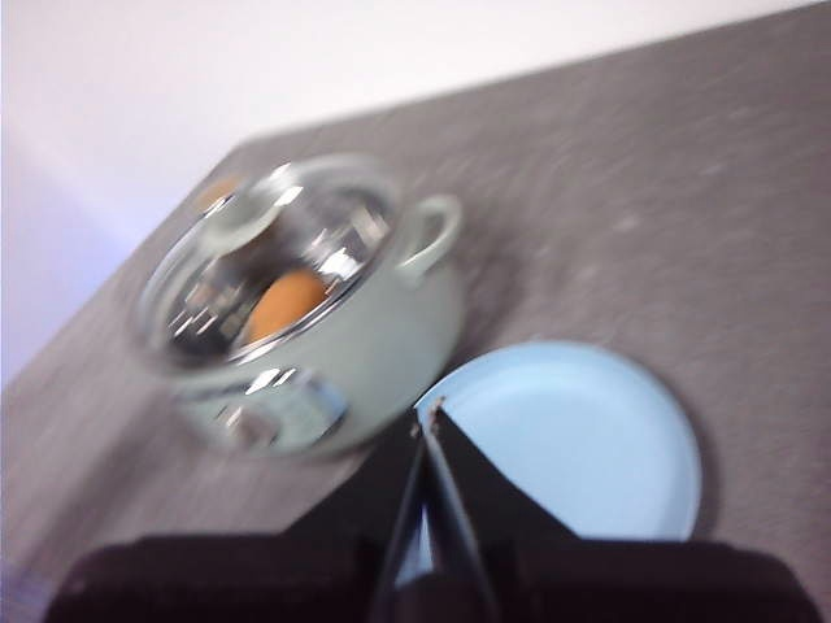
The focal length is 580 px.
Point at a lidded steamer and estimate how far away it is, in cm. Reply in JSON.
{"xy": [325, 351], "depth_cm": 37.7}
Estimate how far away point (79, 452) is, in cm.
61.3
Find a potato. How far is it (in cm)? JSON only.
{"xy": [287, 305], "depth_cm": 44.8}
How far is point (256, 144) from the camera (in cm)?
106.7
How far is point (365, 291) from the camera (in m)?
0.380
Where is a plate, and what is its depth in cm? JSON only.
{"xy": [573, 448], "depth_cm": 37.9}
